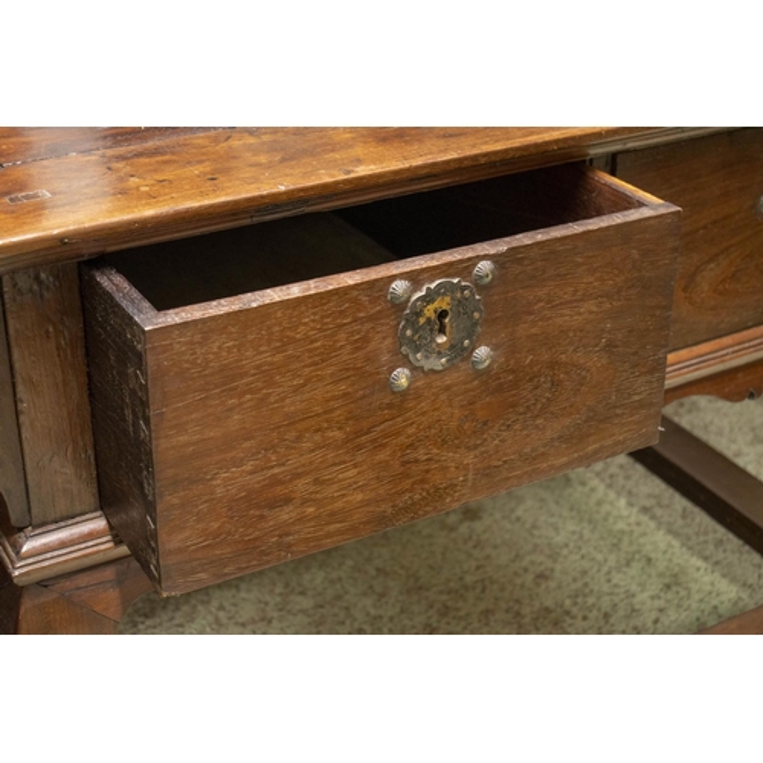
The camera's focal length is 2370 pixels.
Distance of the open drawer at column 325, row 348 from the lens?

1.75 m.

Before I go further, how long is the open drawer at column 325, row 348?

0.46 m.

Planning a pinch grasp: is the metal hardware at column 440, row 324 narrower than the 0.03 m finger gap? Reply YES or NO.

NO.

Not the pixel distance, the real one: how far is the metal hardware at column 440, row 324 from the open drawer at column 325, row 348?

0.10 m.

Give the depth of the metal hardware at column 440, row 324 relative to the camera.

1.80 m.

